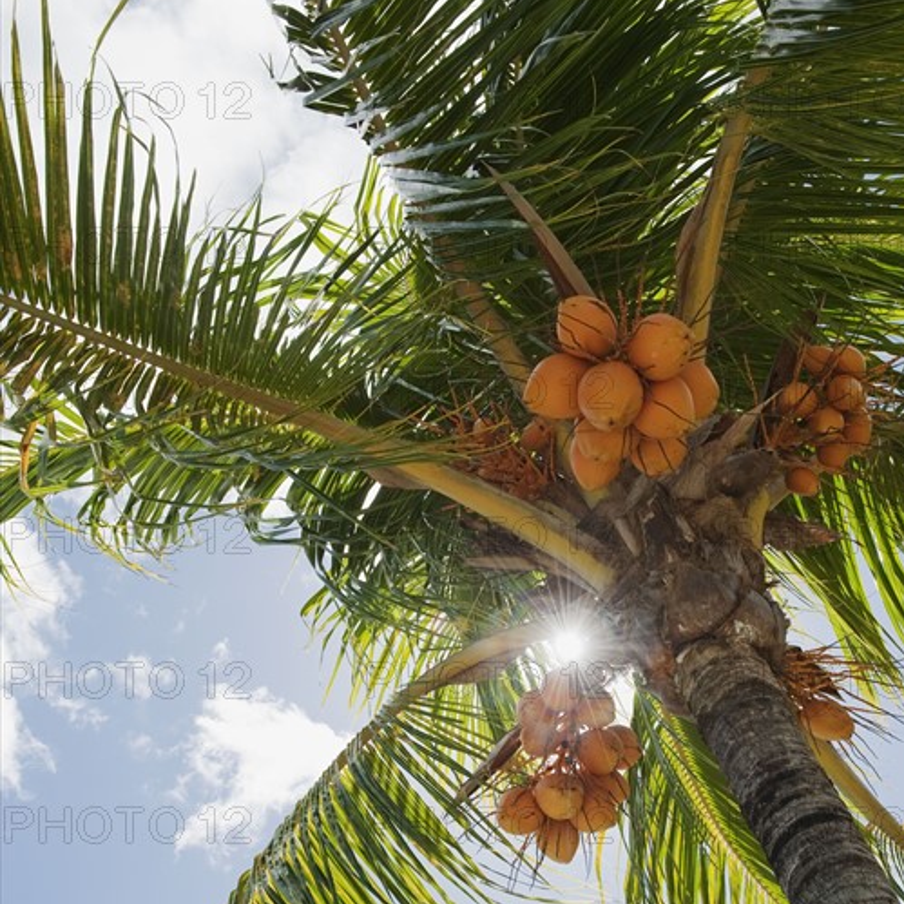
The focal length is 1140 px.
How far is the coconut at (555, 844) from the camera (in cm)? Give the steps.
Edge pixels: (558, 821), (558, 864)
Physical span: about 11.7 cm
Span in pixels = 864 - 821 = 43 px
Distance = focal length * physical span / span in pixels = 1140 * 11.7 / 43 = 310.2 cm
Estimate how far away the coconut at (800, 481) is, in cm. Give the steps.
Edge pixels: (785, 481), (820, 481)
Physical span: about 9.7 cm
Span in pixels = 820 - 785 = 35 px
Distance = focal length * physical span / span in pixels = 1140 * 9.7 / 35 = 315.9 cm
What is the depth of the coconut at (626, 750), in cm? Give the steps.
Edge pixels: (617, 724), (628, 769)
Physical span: about 12.9 cm
Span in pixels = sqrt((628 - 617)^2 + (769 - 724)^2) = 46 px
Distance = focal length * physical span / span in pixels = 1140 * 12.9 / 46 = 319.7 cm
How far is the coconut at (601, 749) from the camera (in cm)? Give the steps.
Edge pixels: (598, 728), (598, 775)
Physical span: about 12.8 cm
Span in pixels = 775 - 728 = 47 px
Distance = focal length * physical span / span in pixels = 1140 * 12.8 / 47 = 310.5 cm
